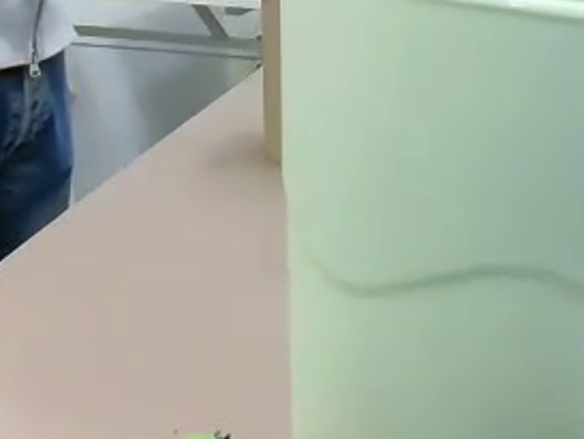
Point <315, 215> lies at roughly 0.137m from the camera.
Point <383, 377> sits 0.138m from the camera.
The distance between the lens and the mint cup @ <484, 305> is 0.124m.
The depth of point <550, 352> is 0.129m.
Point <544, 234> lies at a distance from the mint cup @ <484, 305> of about 0.016m.
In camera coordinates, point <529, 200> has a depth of 0.113m.
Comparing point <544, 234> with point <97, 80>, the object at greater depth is point <97, 80>.
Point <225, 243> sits 0.400m from the camera.
